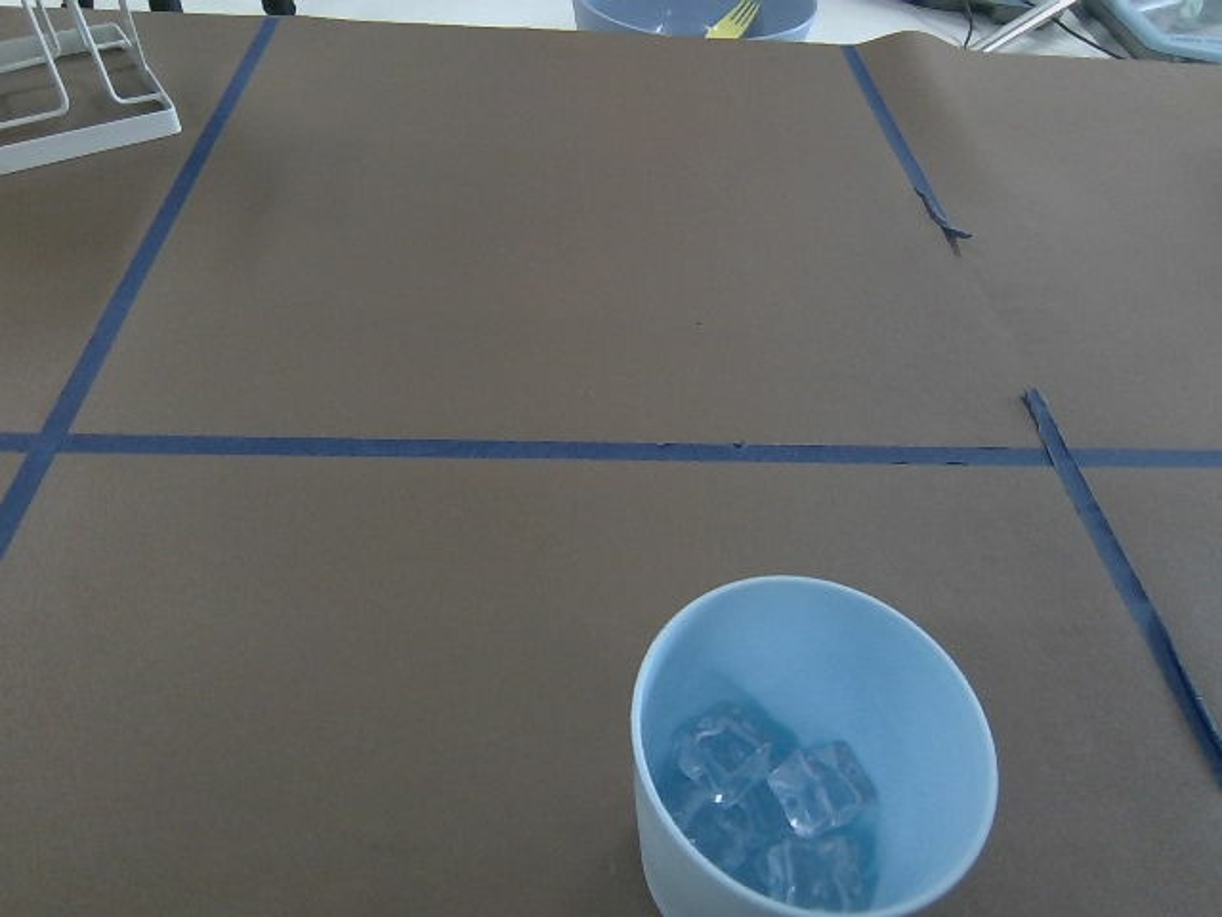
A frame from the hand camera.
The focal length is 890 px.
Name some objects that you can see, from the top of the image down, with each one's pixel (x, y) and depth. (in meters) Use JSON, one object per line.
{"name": "white wire rack", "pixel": [37, 130], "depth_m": 0.478}
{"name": "light blue cup", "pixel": [825, 660], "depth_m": 0.231}
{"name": "clear ice cube", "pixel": [728, 749], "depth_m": 0.244}
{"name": "clear ice cube", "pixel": [820, 789], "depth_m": 0.236}
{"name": "clear ice cube", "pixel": [730, 835], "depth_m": 0.235}
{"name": "clear ice cube", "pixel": [831, 872], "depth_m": 0.228}

